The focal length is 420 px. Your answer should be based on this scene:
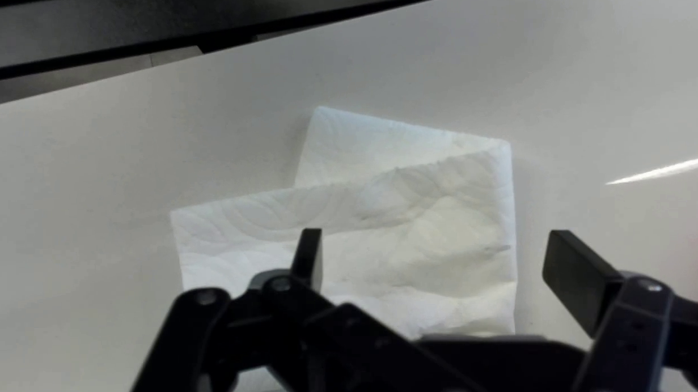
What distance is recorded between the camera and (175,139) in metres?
0.22

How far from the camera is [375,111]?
0.23 meters

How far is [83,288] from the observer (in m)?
0.22

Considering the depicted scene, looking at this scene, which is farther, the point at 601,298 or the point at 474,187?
the point at 474,187

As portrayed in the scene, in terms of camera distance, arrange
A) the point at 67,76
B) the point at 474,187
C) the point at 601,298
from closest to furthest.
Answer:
the point at 601,298 → the point at 474,187 → the point at 67,76

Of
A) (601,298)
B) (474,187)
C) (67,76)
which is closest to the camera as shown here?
(601,298)

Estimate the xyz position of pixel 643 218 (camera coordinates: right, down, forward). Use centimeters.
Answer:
(16.5, 1.3, 23.1)

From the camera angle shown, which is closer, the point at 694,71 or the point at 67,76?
the point at 694,71

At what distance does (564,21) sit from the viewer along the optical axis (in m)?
0.23

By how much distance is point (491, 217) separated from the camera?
0.22 metres

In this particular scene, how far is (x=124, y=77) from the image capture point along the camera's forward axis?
0.22 metres

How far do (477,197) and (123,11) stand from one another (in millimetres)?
241

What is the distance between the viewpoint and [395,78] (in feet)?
0.75

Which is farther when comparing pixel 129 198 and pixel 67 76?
pixel 67 76

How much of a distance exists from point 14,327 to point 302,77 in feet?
0.65

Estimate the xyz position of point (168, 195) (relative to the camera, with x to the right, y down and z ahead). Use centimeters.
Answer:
(-9.5, 0.0, 22.1)

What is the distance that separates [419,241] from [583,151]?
0.11 m

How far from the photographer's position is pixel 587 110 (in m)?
0.23

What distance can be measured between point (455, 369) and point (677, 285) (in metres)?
0.22

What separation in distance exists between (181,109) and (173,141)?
18 mm

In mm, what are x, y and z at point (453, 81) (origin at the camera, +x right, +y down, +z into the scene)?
(58, -63, 229)

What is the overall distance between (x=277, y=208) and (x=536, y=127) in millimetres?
149

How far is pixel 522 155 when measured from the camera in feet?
0.75
